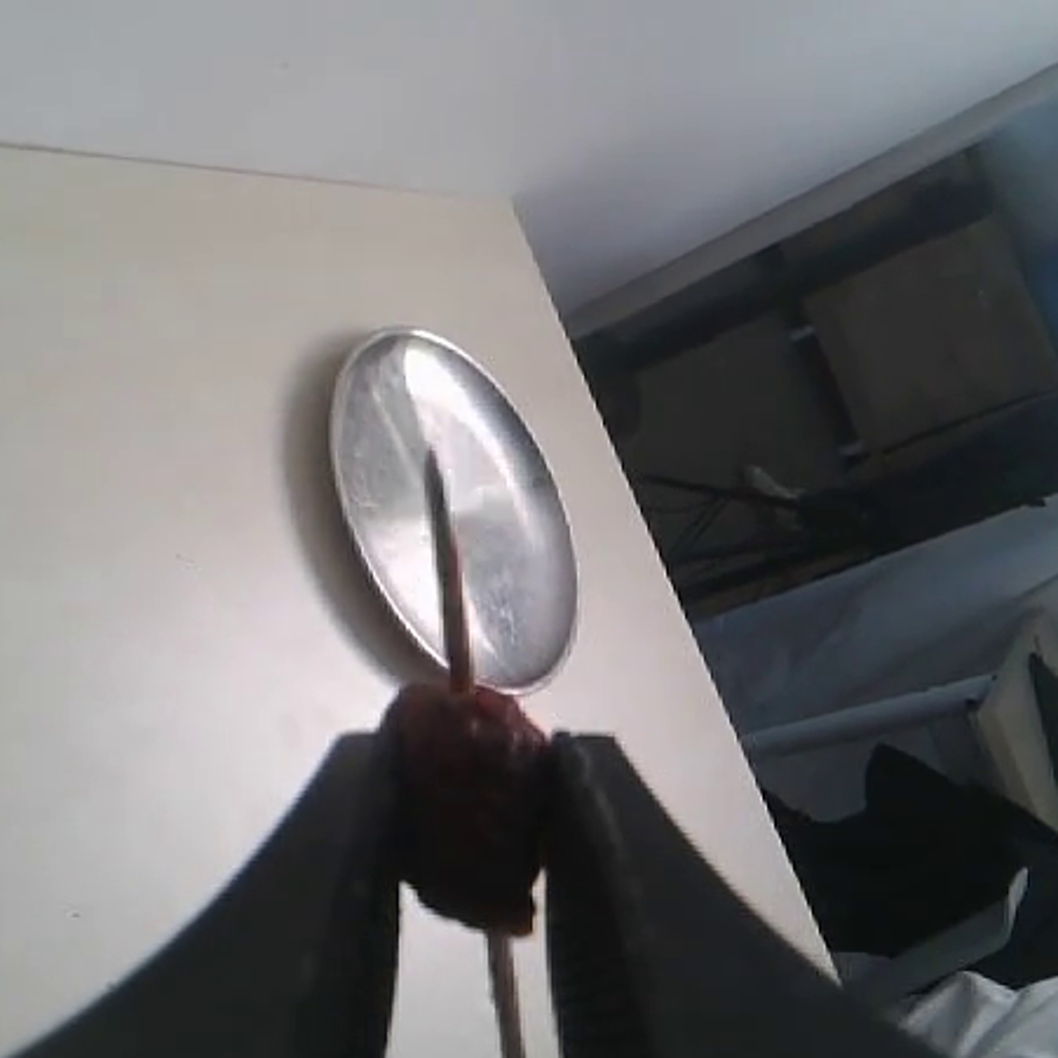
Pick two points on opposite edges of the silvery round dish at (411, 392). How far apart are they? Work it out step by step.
Actual span ≈ 19.9 cm
Opposite edges: (368, 340), (540, 684)
Apparent span = √((540 - 368)² + (684 - 340)²) = 385 px
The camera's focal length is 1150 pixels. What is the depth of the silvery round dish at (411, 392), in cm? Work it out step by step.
Depth = focal length · actual span / apparent span = 1150 · 19.9 / 385 = 59.4 cm
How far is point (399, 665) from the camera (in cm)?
53.1
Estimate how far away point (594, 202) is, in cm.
94.8
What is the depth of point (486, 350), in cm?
71.6
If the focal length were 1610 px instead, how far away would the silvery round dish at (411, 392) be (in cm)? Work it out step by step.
Depth = focal length · actual span / apparent span = 1610 · 19.9 / 385 = 83.2 cm
